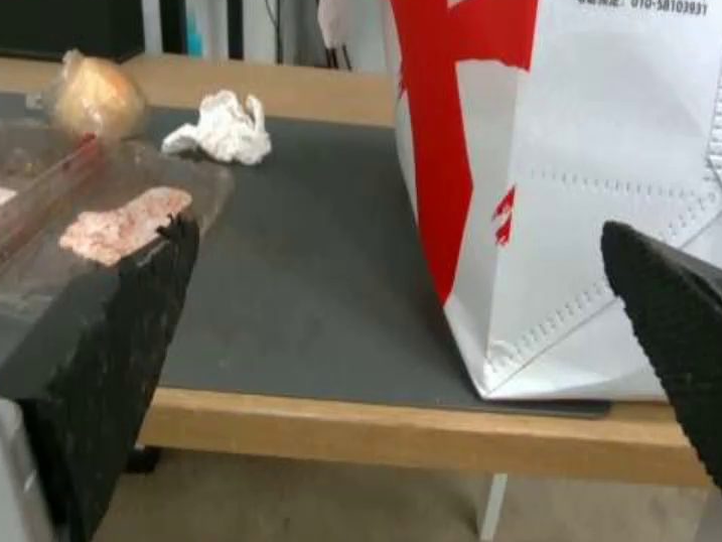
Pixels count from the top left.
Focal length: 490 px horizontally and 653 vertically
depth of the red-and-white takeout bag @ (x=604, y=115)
209 mm

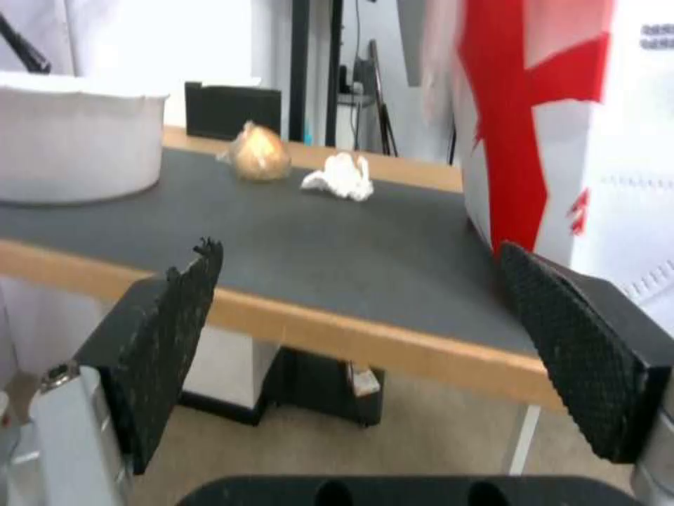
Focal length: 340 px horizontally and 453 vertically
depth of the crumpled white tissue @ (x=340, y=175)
509 mm

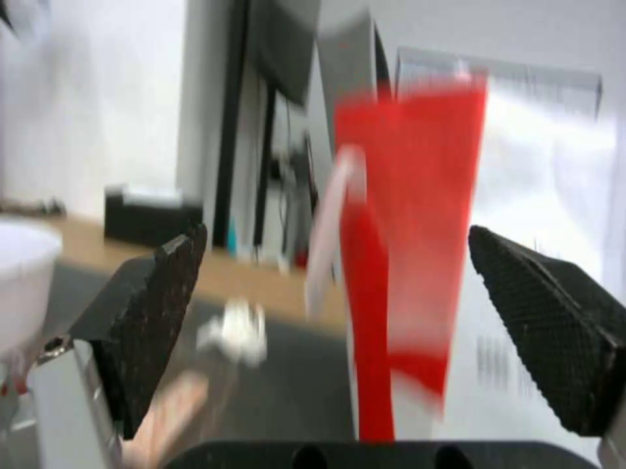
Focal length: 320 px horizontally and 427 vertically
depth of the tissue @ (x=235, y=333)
490 mm

